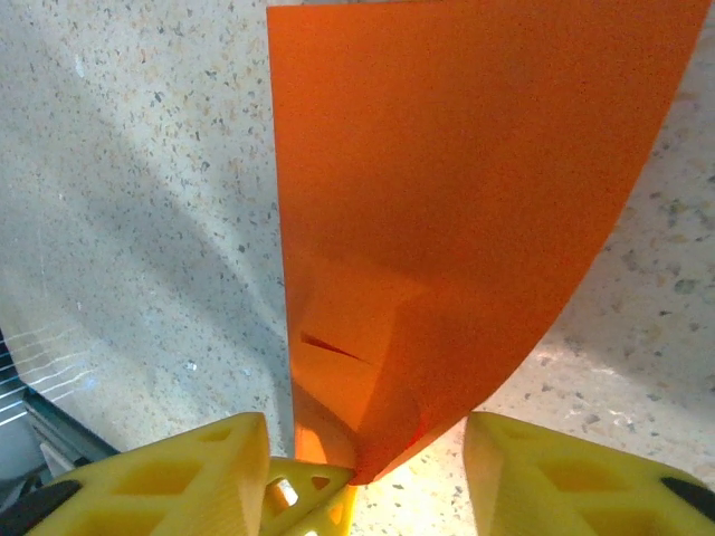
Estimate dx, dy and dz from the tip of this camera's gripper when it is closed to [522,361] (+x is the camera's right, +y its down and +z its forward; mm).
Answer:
(42, -11, 23)

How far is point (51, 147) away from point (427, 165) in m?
0.269

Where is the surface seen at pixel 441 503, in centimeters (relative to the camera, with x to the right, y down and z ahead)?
(2.9, 8.0, 15.2)

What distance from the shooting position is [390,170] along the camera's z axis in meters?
0.122

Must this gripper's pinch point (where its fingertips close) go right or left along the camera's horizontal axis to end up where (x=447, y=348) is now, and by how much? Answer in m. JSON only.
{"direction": "right", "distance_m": 0.025}

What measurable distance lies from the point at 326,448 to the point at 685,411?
0.126m

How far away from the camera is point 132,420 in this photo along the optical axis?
13.29 inches

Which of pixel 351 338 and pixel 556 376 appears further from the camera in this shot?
pixel 351 338

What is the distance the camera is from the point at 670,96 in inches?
3.18

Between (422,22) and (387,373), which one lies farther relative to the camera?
(387,373)

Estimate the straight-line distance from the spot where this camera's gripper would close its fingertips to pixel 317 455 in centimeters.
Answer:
10.1

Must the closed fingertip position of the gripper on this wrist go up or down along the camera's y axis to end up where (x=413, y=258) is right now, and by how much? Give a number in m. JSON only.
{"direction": "up", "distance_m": 0.039}

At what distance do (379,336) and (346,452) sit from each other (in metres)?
0.057

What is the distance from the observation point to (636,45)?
0.265 ft

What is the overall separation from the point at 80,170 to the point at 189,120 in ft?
0.411

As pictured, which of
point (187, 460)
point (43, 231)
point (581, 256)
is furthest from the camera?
point (43, 231)

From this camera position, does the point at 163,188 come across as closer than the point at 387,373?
No

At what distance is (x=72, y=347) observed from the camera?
0.381m

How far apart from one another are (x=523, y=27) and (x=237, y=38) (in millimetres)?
97

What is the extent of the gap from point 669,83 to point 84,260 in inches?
13.00

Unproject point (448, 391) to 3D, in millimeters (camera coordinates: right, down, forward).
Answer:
(28, 37, 135)

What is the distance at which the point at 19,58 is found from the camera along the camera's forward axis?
26.2 centimetres

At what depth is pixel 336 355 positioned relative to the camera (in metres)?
0.159

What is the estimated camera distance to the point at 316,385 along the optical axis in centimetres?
17.1

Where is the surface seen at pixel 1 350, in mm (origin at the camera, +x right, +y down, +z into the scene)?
(-491, 107, 594)

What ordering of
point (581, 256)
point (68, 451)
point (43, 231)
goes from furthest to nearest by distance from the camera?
1. point (68, 451)
2. point (43, 231)
3. point (581, 256)

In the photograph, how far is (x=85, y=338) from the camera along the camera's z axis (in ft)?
1.148
